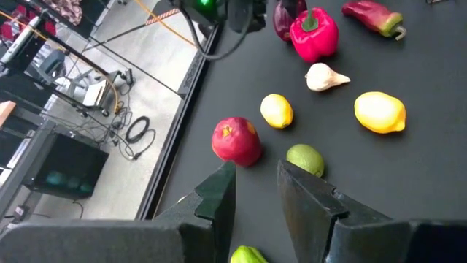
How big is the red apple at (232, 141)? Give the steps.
Physical size ≈ 7.9 cm
Edges: (211, 141), (260, 141)
Apparent size = 260 - 211 = 49 px
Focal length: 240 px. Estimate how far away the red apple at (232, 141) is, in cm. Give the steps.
Distance from the camera = focal length * physical size / apparent size = 240 * 7.9 / 49 = 38.7 cm
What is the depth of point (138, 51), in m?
3.178
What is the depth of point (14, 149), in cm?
309.8
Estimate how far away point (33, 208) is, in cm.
231.8
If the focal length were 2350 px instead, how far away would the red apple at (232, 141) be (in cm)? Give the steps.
Distance from the camera = focal length * physical size / apparent size = 2350 * 7.9 / 49 = 378.9 cm
